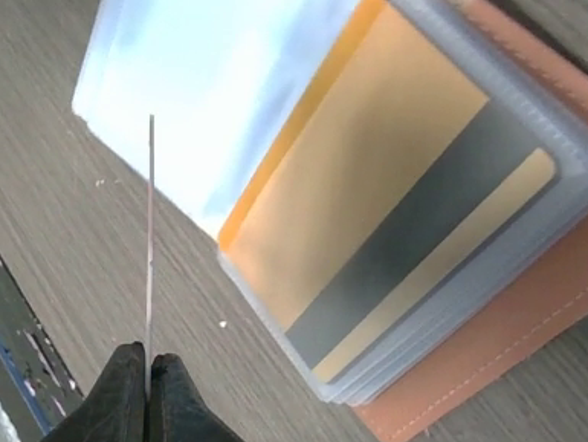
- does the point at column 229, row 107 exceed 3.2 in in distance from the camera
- yes
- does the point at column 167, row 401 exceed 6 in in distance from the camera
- no
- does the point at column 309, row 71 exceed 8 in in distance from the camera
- no
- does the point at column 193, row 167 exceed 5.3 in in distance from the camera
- yes
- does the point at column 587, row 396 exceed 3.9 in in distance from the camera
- yes
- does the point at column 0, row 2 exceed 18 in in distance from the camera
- no
